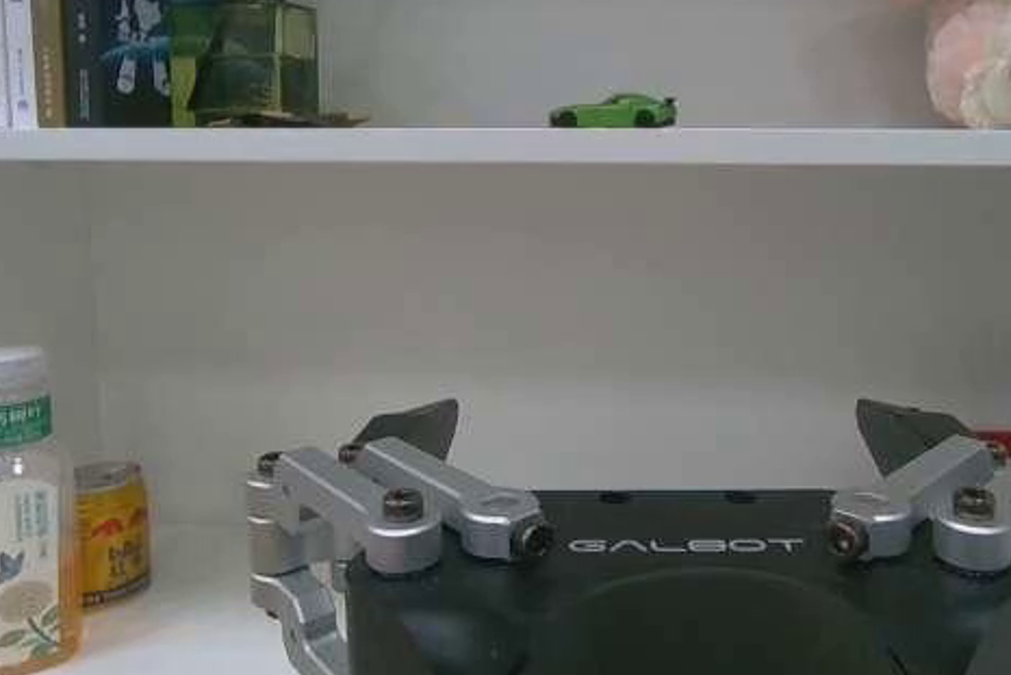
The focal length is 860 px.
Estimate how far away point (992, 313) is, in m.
0.667
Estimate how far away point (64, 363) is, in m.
0.720
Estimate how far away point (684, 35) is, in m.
0.673
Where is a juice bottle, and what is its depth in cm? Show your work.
Location: (16, 491)
Opposite edges: (8, 350), (24, 673)
Size in pixels = √((24 - 8)² + (673 - 350)²) = 323 px
Actual size ≈ 20.6 cm
Distance = focal length · actual size / size in pixels = 860 · 20.6 / 323 = 54.8 cm
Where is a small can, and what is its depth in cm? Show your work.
Location: (113, 500)
Opposite edges: (110, 462), (117, 596)
Size in pixels = √((117 - 110)² + (596 - 462)²) = 134 px
Actual size ≈ 9.7 cm
Distance = focal length · actual size / size in pixels = 860 · 9.7 / 134 = 62.3 cm
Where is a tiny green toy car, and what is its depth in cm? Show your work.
Location: (628, 109)
Opposite edges: (556, 110), (675, 110)
Size in pixels = 675 - 556 = 119 px
Actual size ≈ 7.6 cm
Distance = focal length · actual size / size in pixels = 860 · 7.6 / 119 = 54.9 cm
